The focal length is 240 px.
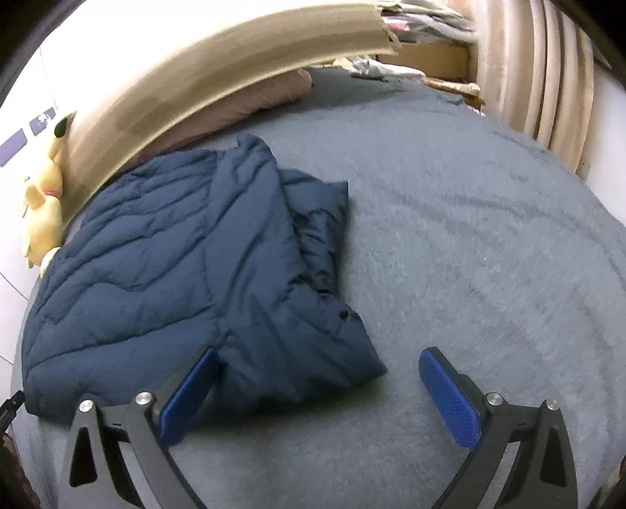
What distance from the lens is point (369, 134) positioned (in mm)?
274

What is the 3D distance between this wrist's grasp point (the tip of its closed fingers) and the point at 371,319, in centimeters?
3.7

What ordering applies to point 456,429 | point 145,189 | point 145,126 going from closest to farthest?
point 456,429
point 145,189
point 145,126

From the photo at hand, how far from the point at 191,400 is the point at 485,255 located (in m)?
0.203

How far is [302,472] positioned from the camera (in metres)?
0.095

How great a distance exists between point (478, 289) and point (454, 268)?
2.3 centimetres

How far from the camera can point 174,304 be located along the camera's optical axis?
0.446 feet

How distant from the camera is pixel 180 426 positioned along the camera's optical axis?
65 millimetres

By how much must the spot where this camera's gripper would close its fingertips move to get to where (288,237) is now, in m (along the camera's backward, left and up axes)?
(-0.012, 0.015, 0.059)

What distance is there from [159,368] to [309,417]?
3.57 inches

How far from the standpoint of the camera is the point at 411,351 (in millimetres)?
122

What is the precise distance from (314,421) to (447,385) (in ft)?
0.231

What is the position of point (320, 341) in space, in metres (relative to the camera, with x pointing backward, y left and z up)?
(-0.109, -0.004, -0.031)

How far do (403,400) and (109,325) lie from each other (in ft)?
0.658

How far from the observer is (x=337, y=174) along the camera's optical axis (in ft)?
0.734

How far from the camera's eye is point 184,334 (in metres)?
0.126

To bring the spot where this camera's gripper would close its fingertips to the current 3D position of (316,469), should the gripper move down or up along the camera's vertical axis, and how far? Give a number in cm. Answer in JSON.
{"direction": "down", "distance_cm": 6.4}

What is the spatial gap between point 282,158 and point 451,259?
8.66 inches

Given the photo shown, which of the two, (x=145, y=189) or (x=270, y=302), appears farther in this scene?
(x=145, y=189)

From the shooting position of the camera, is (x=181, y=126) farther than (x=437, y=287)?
Yes

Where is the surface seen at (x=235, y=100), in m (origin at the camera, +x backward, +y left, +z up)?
(-0.407, 0.165, 0.380)

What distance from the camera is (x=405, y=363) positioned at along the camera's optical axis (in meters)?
0.120

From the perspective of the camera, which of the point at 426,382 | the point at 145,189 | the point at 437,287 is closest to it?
the point at 426,382

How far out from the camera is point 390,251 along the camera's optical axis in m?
0.163

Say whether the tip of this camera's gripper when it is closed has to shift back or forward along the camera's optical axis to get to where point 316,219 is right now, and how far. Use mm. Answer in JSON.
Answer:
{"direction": "forward", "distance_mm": 31}

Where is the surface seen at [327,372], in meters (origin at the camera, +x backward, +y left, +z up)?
(-0.103, -0.007, -0.044)

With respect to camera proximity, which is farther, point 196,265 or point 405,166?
point 405,166
